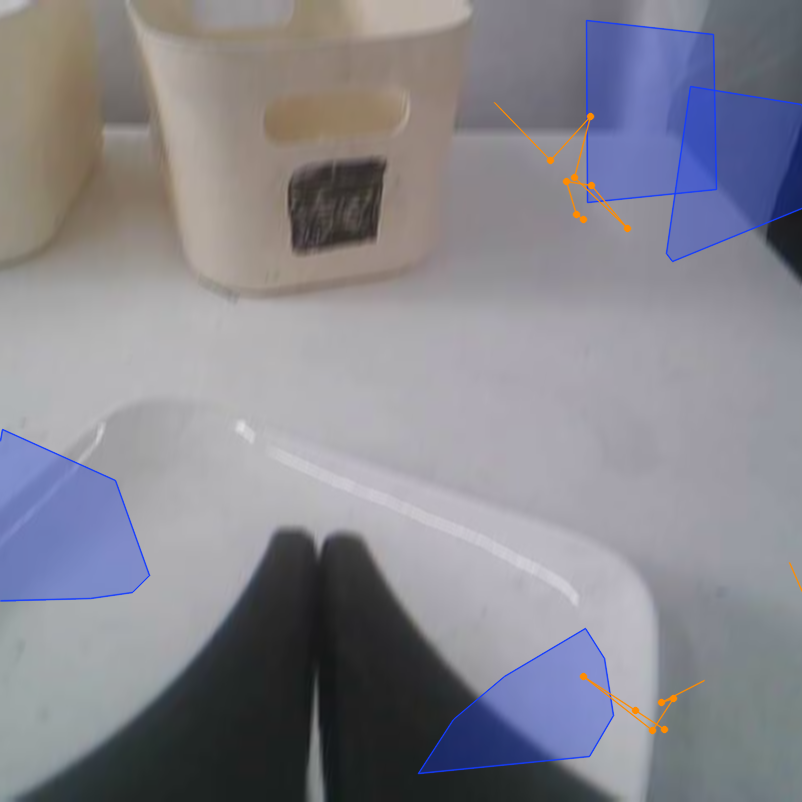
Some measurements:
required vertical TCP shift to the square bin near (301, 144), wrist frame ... up 3.2 centimeters
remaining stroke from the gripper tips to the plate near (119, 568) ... 18.8 centimeters
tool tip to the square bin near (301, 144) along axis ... 35.3 centimeters
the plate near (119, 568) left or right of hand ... left
